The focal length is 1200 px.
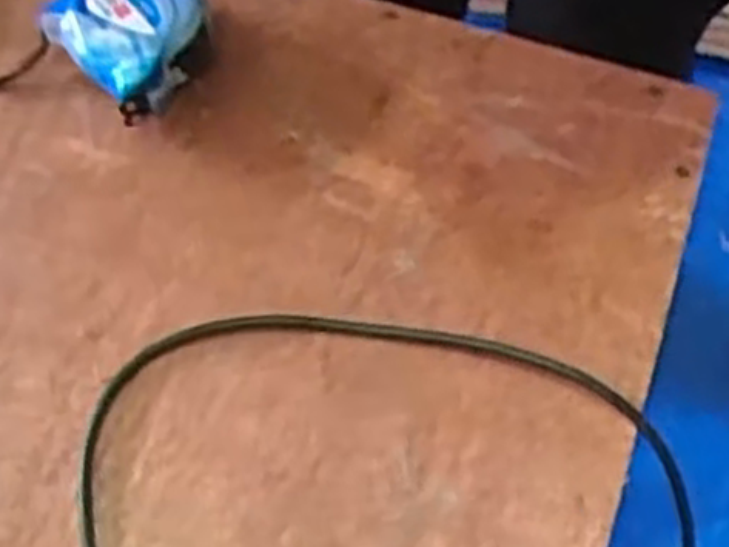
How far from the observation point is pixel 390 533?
1.827 ft

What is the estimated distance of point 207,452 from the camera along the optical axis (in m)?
0.570

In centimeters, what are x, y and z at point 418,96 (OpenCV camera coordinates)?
(3.0, -9.8, 67.3)

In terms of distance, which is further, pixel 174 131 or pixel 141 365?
pixel 174 131

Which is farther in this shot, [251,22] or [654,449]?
[251,22]

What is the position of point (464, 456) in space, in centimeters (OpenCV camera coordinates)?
(4.8, 8.8, 57.4)

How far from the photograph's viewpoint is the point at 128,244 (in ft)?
2.037

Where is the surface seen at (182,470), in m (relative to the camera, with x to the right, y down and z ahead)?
(-0.086, 0.093, 0.567)

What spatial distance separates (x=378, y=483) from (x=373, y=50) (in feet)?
0.844

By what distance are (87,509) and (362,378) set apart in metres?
0.146

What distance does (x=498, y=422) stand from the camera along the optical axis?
1.907 feet

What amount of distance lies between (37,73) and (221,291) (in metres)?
0.173

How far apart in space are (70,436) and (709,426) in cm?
90.8

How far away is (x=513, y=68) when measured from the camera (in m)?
0.673

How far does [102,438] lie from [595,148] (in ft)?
0.995

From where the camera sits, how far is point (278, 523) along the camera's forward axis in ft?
1.824

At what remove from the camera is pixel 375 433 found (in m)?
0.580

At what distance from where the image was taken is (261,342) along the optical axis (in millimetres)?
599

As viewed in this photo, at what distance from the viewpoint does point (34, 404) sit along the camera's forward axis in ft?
1.935

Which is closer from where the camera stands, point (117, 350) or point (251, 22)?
point (117, 350)

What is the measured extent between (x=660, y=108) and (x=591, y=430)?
193 millimetres
